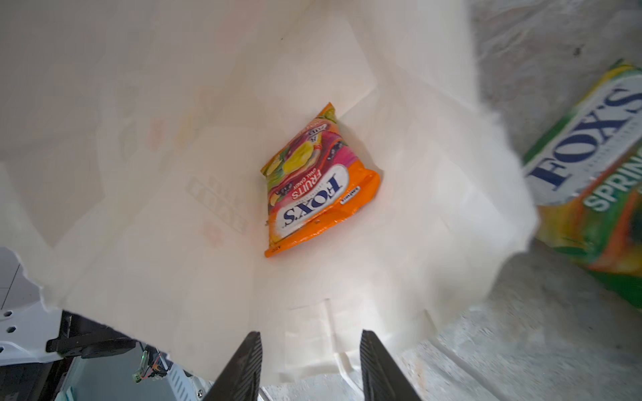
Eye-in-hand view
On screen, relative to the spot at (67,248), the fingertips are lower.
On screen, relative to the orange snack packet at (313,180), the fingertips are lower.
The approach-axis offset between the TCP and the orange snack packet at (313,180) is 17 cm.
